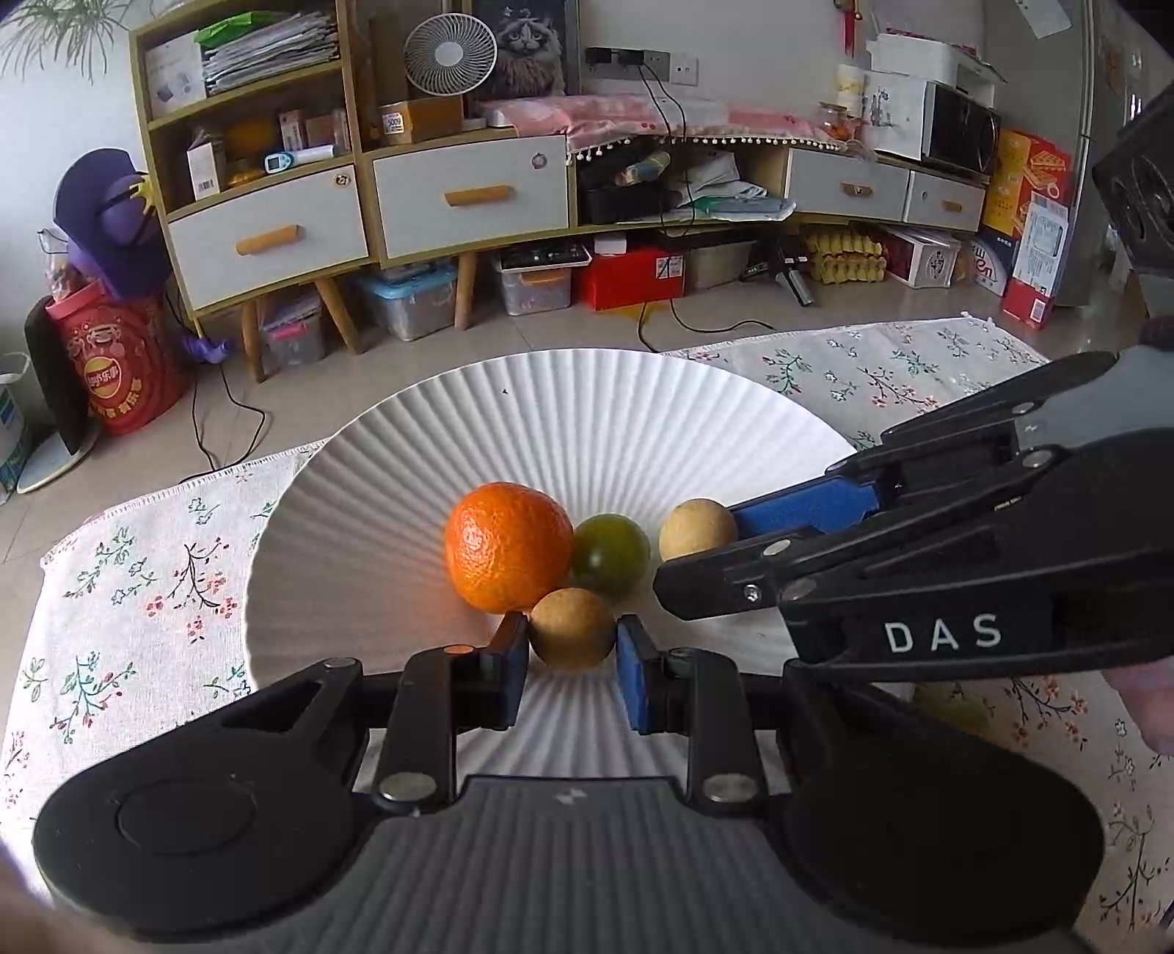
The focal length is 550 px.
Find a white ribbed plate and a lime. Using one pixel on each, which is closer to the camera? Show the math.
White ribbed plate: at (613, 432), depth ≈ 21.7 cm
Lime: at (609, 561), depth ≈ 16.5 cm
Depths: 16.5 < 21.7
Answer: lime
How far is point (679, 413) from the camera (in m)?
0.214
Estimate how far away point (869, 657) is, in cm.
7.7
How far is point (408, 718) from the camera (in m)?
0.079
